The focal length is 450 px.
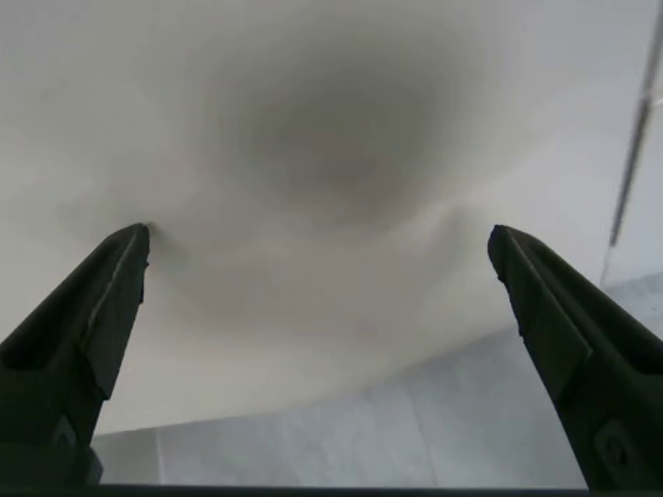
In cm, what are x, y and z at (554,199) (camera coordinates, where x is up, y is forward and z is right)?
(2.2, 21.0, 9.9)

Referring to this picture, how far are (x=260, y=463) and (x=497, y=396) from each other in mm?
431

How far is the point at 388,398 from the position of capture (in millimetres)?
724

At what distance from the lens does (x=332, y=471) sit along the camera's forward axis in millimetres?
740

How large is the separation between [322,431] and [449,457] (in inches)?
8.24

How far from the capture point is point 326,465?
29.35 inches

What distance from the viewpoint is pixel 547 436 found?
2.017 feet

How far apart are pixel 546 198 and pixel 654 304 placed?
51.0 cm

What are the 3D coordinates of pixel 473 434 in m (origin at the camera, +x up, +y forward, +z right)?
(-0.264, 0.657, 0.199)

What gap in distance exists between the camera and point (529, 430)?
62.7 cm

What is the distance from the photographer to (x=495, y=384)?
0.659 meters

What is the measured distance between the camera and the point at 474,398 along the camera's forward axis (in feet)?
2.188

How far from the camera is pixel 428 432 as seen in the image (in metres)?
0.685

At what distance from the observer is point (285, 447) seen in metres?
0.788

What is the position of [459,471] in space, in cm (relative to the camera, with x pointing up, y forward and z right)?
(-31.6, 65.3, 17.9)

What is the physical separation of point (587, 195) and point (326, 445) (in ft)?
2.151
